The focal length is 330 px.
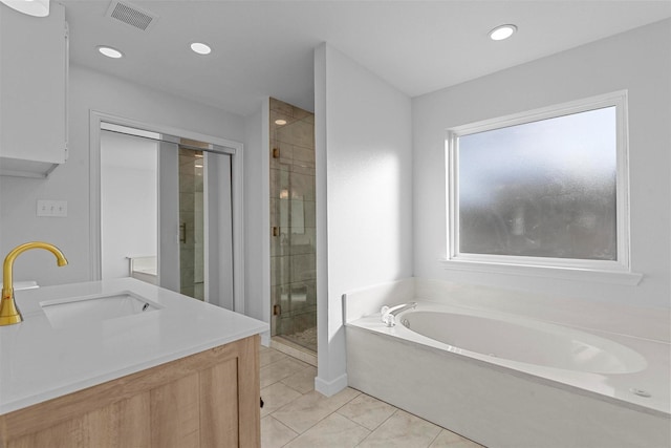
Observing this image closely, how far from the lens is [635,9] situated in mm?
1820

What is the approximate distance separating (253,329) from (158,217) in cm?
282

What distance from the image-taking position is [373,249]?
257 centimetres

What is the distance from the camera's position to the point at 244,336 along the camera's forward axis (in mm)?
996

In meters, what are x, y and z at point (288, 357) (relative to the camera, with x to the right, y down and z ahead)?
(-0.40, 1.15, 2.85)

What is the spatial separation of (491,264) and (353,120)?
1.54 metres

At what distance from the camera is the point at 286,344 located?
2961 millimetres

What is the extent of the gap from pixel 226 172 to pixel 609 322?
3451mm

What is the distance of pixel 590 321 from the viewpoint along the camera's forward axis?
212 cm

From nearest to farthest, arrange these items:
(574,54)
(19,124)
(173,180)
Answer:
(19,124)
(574,54)
(173,180)

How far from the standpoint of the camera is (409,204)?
2988 millimetres

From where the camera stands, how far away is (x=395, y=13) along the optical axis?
186 cm

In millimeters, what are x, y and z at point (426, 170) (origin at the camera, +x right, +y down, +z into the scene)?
(812, -479, 2945)

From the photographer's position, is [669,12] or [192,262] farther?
[192,262]

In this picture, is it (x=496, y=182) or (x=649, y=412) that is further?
(x=496, y=182)

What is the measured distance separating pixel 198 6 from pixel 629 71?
2.57m

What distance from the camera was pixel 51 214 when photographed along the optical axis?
226cm

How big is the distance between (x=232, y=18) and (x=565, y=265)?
2.70 m

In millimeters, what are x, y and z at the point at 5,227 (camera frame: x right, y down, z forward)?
(-2098, 20, 2092)

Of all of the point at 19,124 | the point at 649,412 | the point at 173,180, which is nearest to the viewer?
the point at 649,412

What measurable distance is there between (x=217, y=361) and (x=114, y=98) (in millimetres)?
2559

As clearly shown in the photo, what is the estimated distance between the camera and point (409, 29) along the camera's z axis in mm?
2020

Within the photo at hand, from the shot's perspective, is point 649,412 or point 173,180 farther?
point 173,180
